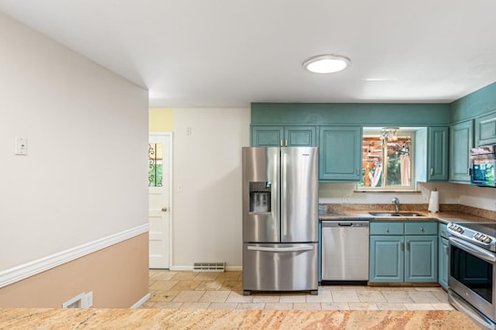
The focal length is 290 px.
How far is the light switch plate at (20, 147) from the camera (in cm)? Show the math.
Endpoints: (20, 136), (20, 155)
Real size ≈ 11.4 cm
Size in the image = 155 − 136 = 19 px
Distance = focal length × real size ÷ size in the image = 290 × 11.4 ÷ 19 = 174.0 cm
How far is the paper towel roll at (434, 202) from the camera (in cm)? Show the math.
Endpoints: (434, 189), (434, 213)
Real size ≈ 31.1 cm
Size in the image = 213 − 189 = 24 px
Distance = focal length × real size ÷ size in the image = 290 × 31.1 ÷ 24 = 375.8 cm
